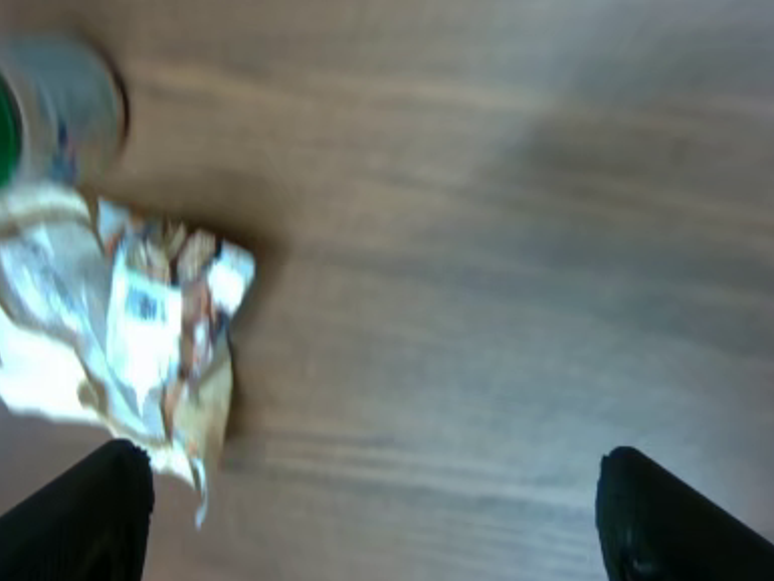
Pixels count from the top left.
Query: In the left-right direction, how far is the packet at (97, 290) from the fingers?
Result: 5.2 inches to the left
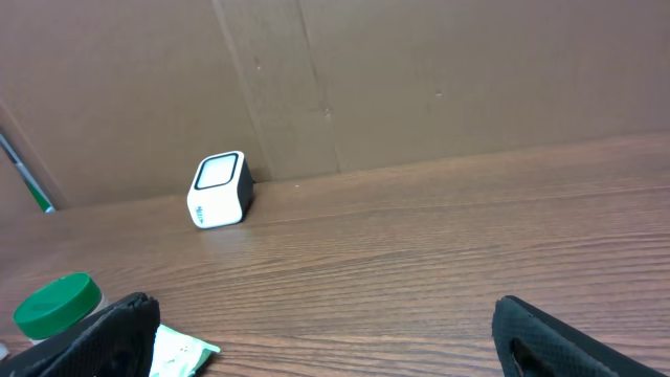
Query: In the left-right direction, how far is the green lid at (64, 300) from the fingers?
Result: 10.1 inches to the left
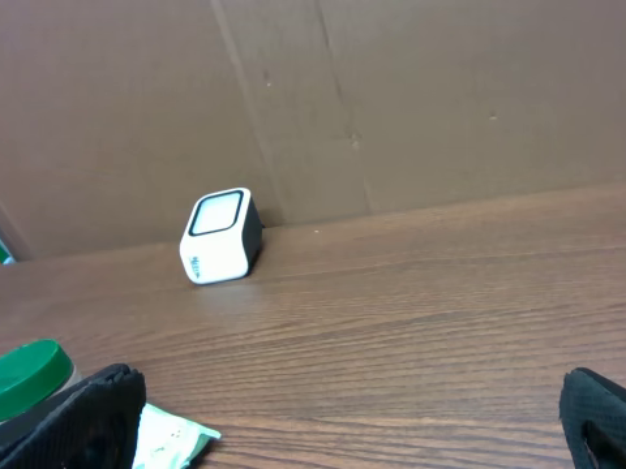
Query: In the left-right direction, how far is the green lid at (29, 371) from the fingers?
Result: 10.0 inches to the left
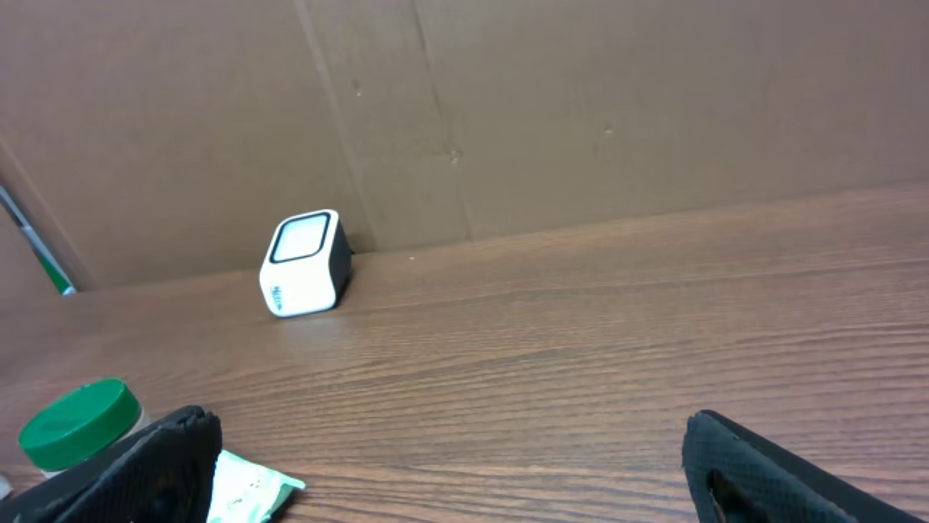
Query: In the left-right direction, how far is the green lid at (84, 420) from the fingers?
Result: 10.2 inches to the left
